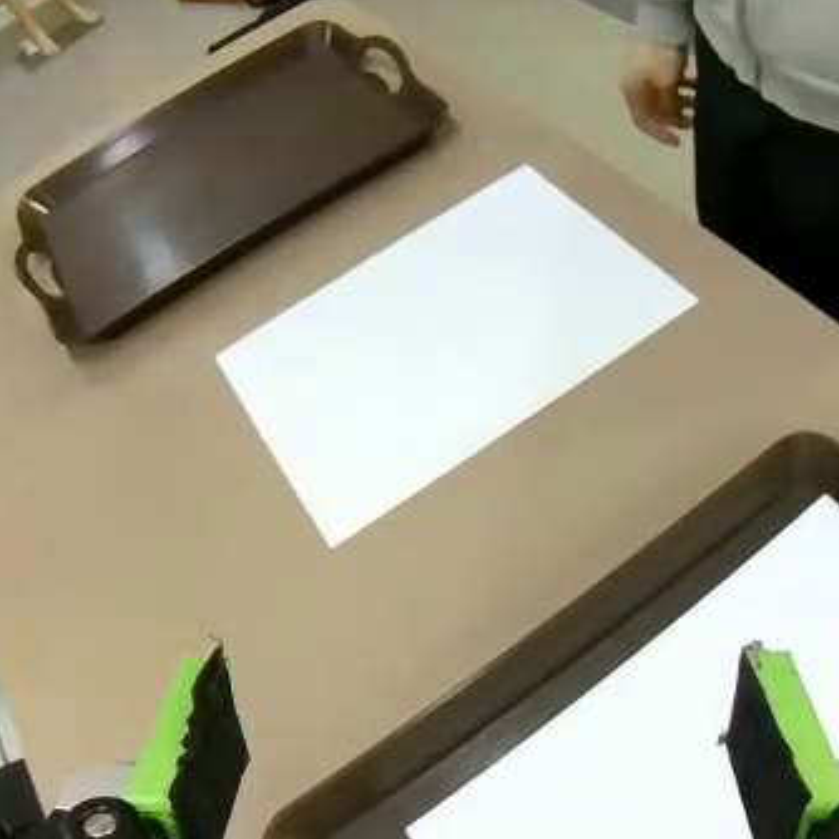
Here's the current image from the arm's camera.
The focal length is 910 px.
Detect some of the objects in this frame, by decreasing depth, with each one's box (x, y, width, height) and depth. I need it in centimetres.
1. brown serving tray: [15, 20, 432, 327], 83.3 cm
2. white paper sheet: [219, 168, 477, 380], 62.2 cm

